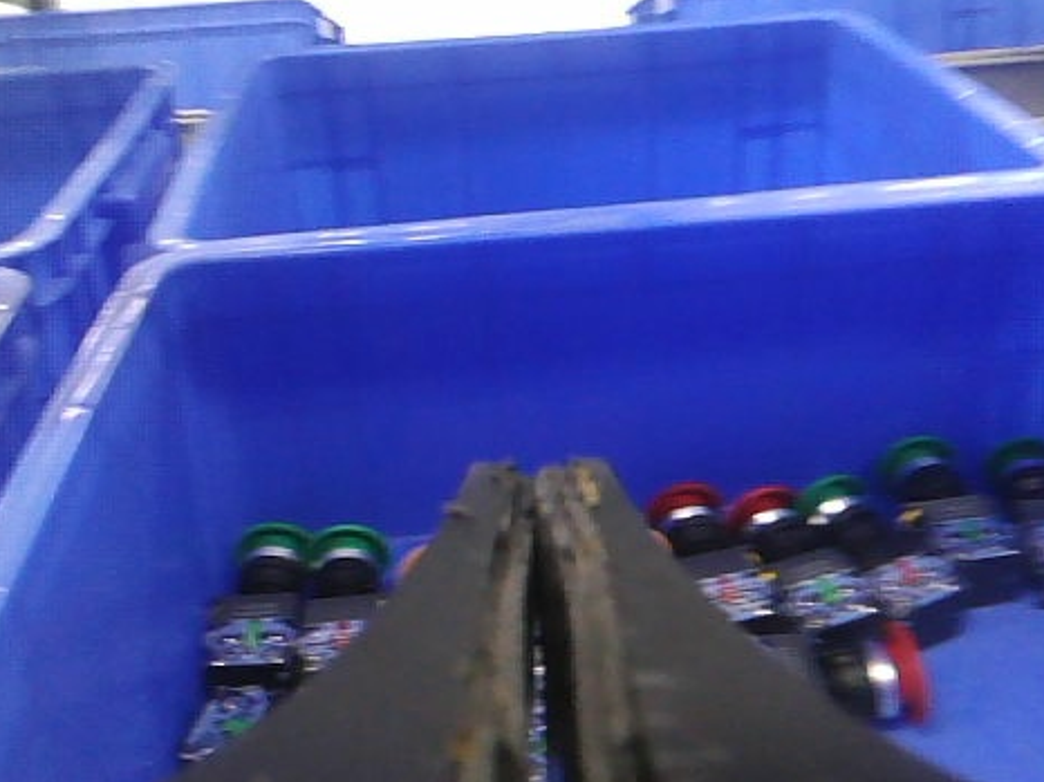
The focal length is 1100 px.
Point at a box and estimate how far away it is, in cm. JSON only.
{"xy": [346, 137], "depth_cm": 74.3}
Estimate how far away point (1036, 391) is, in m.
0.507
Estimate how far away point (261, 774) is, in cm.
6.0
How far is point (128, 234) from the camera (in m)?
0.558
